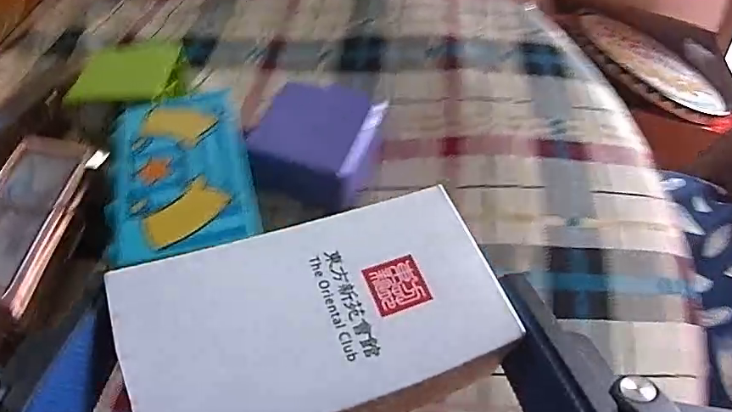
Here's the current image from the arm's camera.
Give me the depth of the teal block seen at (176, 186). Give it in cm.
That's 14.6 cm.

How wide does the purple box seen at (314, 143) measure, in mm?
It measures about 41 mm.

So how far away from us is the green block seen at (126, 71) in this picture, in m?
It's roughly 0.190 m from the lens.

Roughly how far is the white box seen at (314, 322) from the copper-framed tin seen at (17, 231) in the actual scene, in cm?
That's roughly 11.6 cm.

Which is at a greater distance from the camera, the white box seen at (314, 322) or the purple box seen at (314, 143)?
That would be the purple box.

